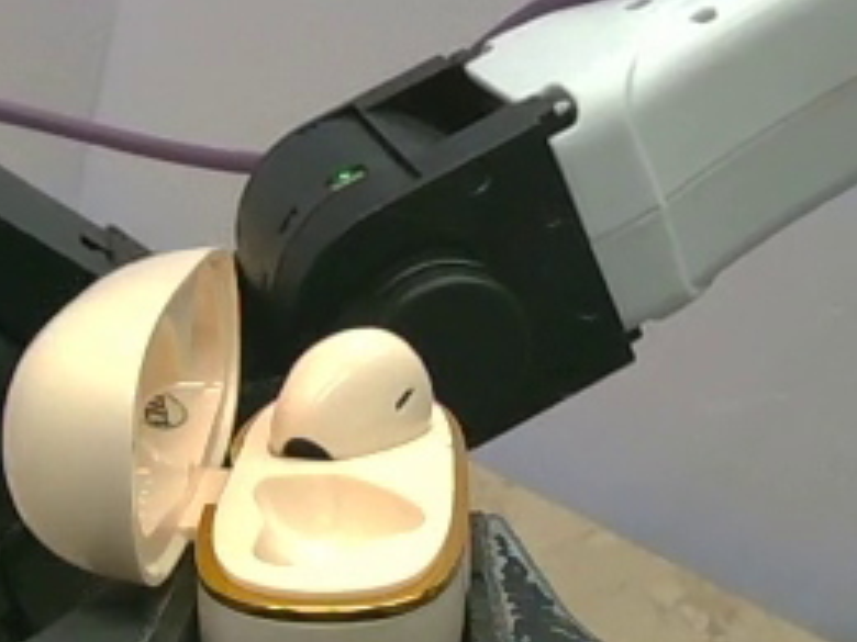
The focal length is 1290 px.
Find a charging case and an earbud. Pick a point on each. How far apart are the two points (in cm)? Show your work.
Charging case: at (334, 561), depth ≈ 10.4 cm
Earbud: at (354, 396), depth ≈ 12.3 cm
Difference across the image ≈ 1.3 cm
Depth difference = 12.3 − 10.4 = 1.9 cm
Straight-line distance = √(difference across the image² + depth difference²) = √(1.3² + 1.9²) = 2.3 cm
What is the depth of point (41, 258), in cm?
23.8
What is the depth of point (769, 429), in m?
0.780
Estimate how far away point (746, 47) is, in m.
0.254
